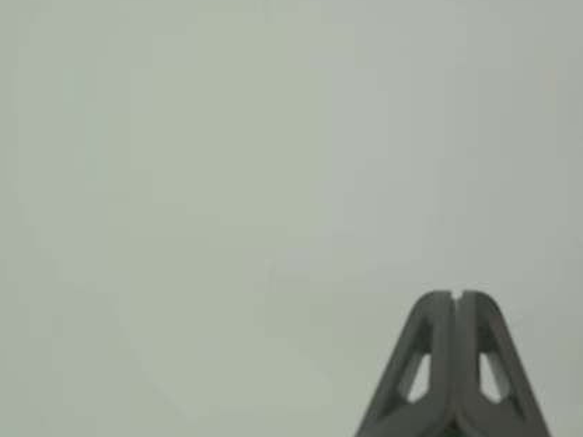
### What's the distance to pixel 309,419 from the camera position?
Roughly 75.8 centimeters.

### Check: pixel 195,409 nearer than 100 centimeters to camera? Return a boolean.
True

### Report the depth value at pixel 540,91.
Roughly 55.0 centimeters.

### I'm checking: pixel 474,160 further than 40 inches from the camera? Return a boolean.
False

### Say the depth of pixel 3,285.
Roughly 73.3 centimeters.

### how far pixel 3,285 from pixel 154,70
Roughly 27.7 centimeters.

